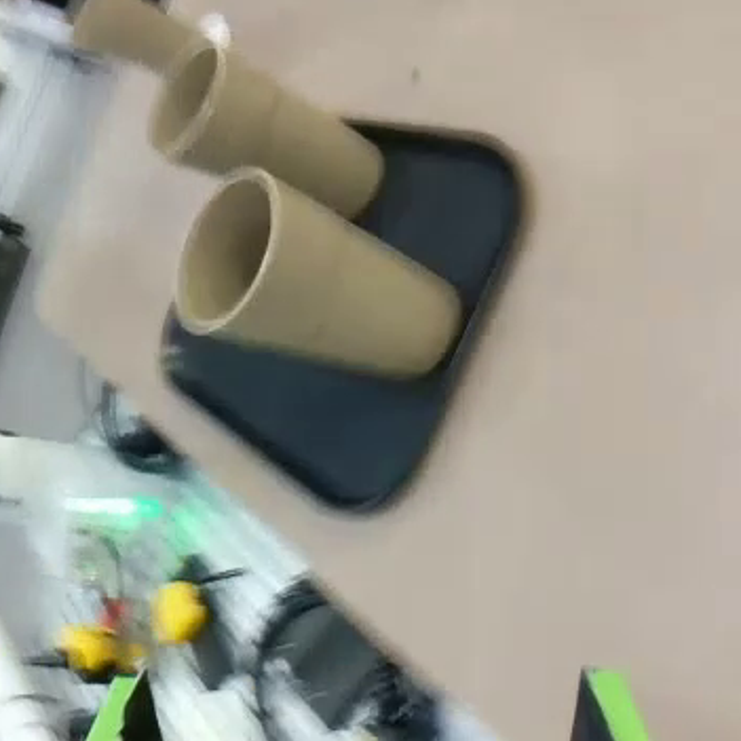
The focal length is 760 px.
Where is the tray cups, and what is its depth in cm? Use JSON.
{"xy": [311, 296], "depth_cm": 37.4}
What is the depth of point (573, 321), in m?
0.409
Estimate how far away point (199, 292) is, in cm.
40.6
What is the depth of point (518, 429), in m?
0.426
